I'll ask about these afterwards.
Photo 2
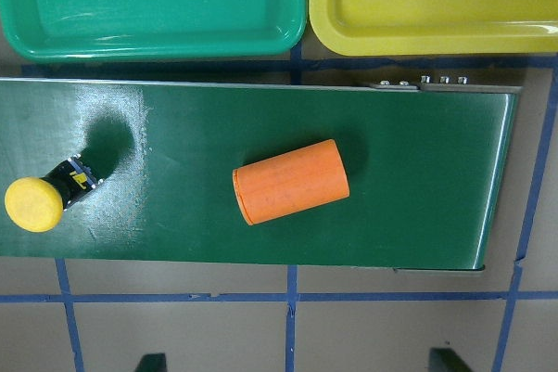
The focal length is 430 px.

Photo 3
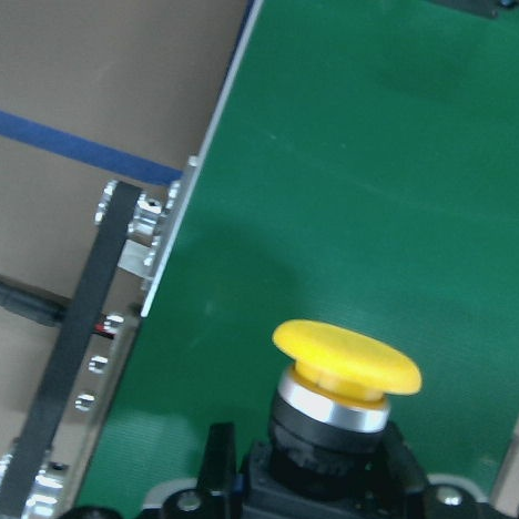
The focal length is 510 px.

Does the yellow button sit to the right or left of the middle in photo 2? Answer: left
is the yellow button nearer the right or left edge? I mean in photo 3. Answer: right
